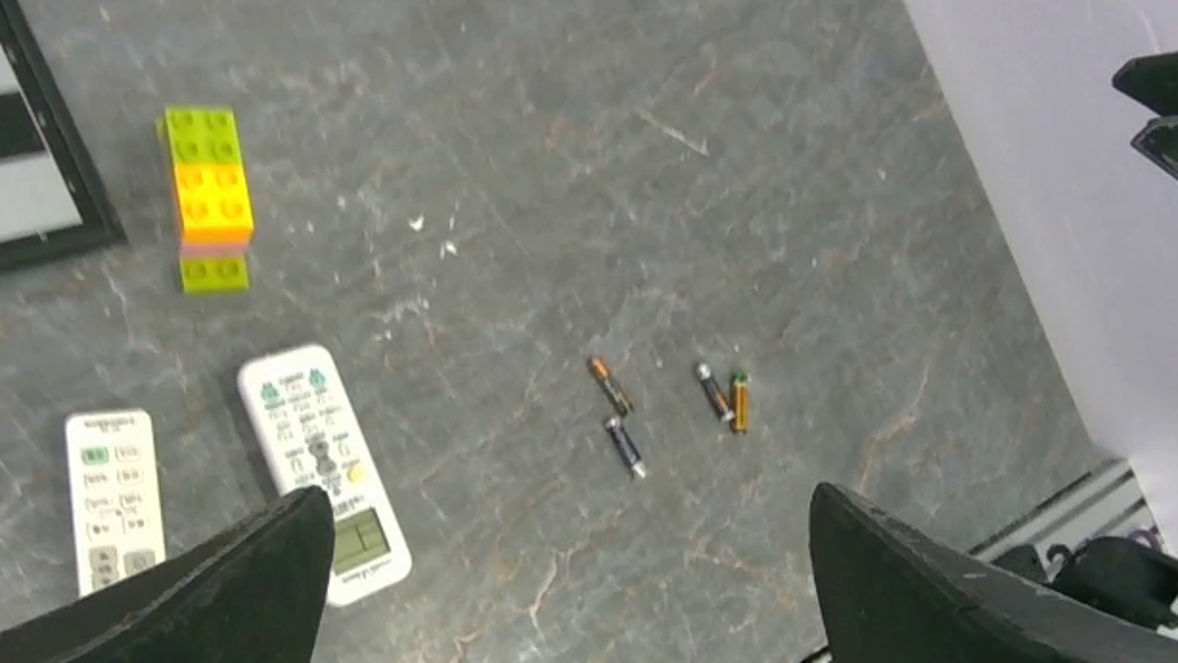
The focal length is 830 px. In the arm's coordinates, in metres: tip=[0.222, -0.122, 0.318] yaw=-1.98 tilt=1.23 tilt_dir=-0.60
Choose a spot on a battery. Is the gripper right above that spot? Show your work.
Battery: at (613, 424)
Where the gripper would land: (279, 596)
Error right in the picture ~ 0.193 m
Error up in the picture ~ 0.112 m
Picture right, in the arm's axes = (cos(yaw), sin(yaw)) = (cos(-1.98), sin(-1.98)) = (-0.398, -0.917)
Picture up, in the arm's axes = (-sin(yaw), cos(yaw)) = (0.917, -0.398)
Move = error right * picture right + error up * picture up = 0.193 * (-0.398, -0.917) + 0.112 * (0.917, -0.398) = (0.026, -0.222) m
Target = tip + move = (0.222, -0.122) + (0.026, -0.222) = (0.248, -0.344) m
Length of the move = sqrt(0.026**2 + (-0.222)**2) = 0.224 m
Lined up (within 0.02 m)? 0.224 >= 0.02, so no
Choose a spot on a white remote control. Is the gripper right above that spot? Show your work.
White remote control: at (309, 434)
Where the gripper would land: (279, 596)
Error right in the picture ~ 0.004 m
Error up in the picture ~ 0.079 m
Picture right, in the arm's axes = (cos(yaw), sin(yaw)) = (cos(-1.98), sin(-1.98)) = (-0.398, -0.917)
Picture up, in the arm's axes = (-sin(yaw), cos(yaw)) = (0.917, -0.398)
Move = error right * picture right + error up * picture up = 0.004 * (-0.398, -0.917) + 0.079 * (0.917, -0.398) = (0.071, -0.035) m
Target = tip + move = (0.222, -0.122) + (0.071, -0.035) = (0.293, -0.157) m
Length of the move = sqrt(0.071**2 + (-0.035)**2) = 0.079 m
Lined up (within 0.02 m)? 0.079 >= 0.02, so no
